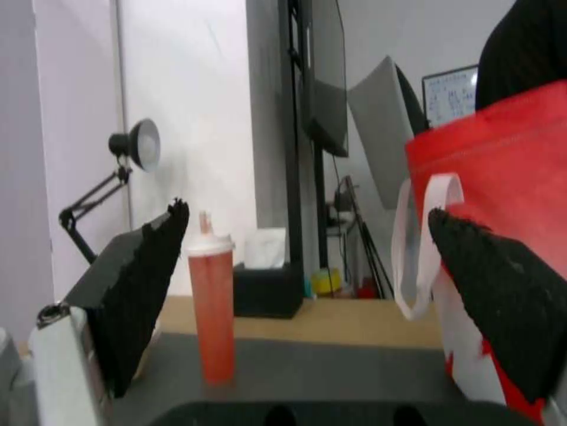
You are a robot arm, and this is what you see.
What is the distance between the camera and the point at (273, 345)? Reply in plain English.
I'd say 62.1cm.
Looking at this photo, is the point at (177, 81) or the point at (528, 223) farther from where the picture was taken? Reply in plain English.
The point at (177, 81), by depth.
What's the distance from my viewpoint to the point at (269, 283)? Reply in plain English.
I'd say 76.1cm.
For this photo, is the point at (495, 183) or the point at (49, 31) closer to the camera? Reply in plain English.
The closer one is the point at (495, 183).
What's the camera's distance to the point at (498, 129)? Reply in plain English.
Estimated at 23.8cm.
